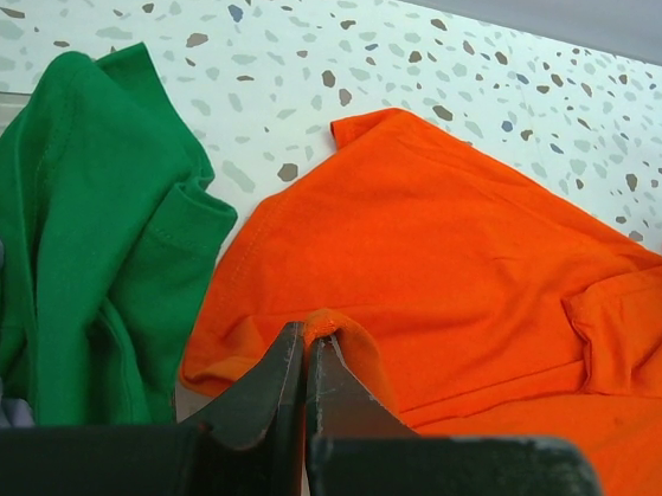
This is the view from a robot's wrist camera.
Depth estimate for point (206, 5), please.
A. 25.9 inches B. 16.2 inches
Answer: B
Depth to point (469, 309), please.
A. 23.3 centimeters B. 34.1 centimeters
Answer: B
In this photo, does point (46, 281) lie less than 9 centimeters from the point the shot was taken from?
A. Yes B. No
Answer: B
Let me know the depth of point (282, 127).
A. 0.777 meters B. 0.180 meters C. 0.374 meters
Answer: C
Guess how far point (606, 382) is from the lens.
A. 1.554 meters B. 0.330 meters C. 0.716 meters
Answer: B
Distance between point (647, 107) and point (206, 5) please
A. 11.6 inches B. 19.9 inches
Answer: B
